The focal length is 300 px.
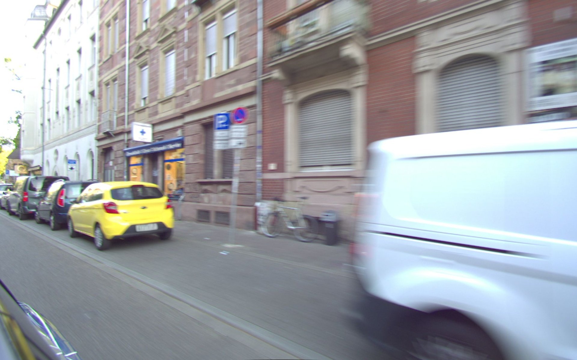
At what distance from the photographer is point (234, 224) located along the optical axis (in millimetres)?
9254

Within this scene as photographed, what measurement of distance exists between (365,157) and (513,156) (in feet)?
16.4

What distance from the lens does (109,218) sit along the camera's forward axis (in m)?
6.54

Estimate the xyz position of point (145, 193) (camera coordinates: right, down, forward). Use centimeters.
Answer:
(-389, 38, 839)

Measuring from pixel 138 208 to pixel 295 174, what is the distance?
153 inches

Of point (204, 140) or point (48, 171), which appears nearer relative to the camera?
point (204, 140)

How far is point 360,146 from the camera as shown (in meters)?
6.74

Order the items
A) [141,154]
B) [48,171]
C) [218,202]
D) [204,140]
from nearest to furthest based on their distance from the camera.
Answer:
[218,202] → [204,140] → [141,154] → [48,171]

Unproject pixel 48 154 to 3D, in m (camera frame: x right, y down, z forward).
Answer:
(-21.31, -2.13, 27.12)

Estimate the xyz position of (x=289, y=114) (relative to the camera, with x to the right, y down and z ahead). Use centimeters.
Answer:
(14, -169, 811)

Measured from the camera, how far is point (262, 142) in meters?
8.84

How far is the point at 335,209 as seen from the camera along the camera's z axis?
23.0ft

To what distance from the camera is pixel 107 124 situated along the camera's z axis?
55.5ft

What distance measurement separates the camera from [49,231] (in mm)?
9767

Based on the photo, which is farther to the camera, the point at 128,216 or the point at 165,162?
the point at 165,162

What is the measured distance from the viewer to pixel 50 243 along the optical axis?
782 centimetres

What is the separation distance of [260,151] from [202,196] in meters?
3.16

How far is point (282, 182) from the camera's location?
8292 mm

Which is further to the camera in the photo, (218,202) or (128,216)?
(218,202)

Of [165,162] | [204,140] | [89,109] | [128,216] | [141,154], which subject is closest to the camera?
[128,216]

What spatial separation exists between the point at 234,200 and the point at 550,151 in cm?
836

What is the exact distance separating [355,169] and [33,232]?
10291 mm

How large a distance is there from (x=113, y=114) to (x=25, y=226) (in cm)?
769
